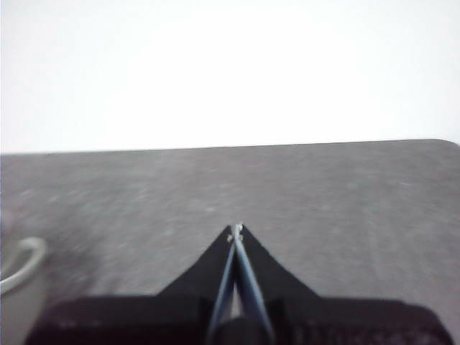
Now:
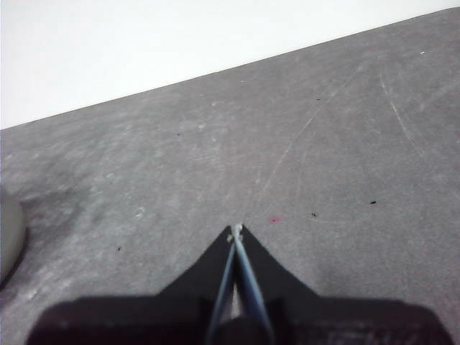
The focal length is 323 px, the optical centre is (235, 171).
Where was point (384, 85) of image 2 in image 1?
[369, 208]
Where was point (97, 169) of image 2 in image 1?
[113, 231]
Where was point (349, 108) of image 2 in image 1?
[339, 225]
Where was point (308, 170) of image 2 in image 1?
hidden
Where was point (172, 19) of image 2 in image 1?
[200, 96]
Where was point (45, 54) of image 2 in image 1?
[78, 100]
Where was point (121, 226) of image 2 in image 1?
hidden
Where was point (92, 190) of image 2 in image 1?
[108, 255]
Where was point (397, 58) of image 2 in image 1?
[384, 181]
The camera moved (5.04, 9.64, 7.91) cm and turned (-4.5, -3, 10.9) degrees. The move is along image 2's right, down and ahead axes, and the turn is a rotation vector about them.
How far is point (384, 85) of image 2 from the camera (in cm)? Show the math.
Match in image 1: (369, 208)
Lens distortion: small
Without the rotation = (369, 208) rotated by (4.5, 3, -10.9) degrees = (391, 155)
Parallax in y = 155 − 85 = 70 px
Pixels from centre = 155 − 171 = -16 px
Depth = (focal length × move down − pixels from centre × move ahead) ÷ parallax = (323 × 9.64 − (-16) × 7.91) ÷ 70 = (3113.72 − (-126.56)) ÷ 70 = 3240.28 ÷ 70 = 46.3 cm
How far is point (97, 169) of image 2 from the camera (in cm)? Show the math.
Match in image 1: (113, 231)
Lens distortion: small
Without the rotation = (113, 231) rotated by (4.5, 3, -10.9) degrees = (144, 224)
Parallax in y = 224 − 169 = 55 px
Pixels from centre = 224 − 171 = 53 px
Depth = (focal length × move down − pixels from centre × move ahead) ÷ parallax = (323 × 9.64 − 53 × 7.91) ÷ 55 = (3113.72 − 419.23) ÷ 55 = 2694.49 ÷ 55 = 49.0 cm
